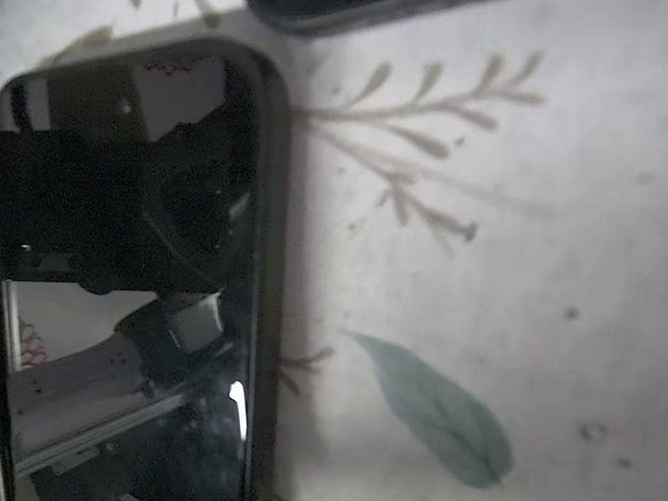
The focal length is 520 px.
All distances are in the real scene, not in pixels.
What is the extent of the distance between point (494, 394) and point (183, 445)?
0.049 metres

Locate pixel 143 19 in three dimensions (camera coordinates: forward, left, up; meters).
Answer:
(0.093, 0.035, 0.039)

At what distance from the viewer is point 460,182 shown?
0.077 metres

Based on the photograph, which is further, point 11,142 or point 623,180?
point 11,142

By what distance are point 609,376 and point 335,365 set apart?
0.034 m

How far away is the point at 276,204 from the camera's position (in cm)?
8.2

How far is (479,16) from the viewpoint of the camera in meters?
0.075

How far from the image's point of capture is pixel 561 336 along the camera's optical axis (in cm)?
7.4

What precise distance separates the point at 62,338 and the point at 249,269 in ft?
0.150

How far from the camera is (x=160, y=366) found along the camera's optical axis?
8.7 centimetres

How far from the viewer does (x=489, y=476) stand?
0.256ft

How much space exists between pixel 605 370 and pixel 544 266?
13 mm

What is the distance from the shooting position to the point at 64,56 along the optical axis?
10.2cm

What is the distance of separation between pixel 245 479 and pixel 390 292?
0.037m

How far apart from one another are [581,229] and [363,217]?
26mm

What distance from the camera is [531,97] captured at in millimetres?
74

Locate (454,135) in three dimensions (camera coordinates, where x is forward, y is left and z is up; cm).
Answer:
(7.7, -1.4, 1.3)

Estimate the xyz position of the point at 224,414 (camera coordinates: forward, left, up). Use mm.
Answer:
(83, 18, -25)

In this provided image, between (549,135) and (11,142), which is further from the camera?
(11,142)

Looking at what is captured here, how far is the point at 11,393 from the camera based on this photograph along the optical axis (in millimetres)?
103
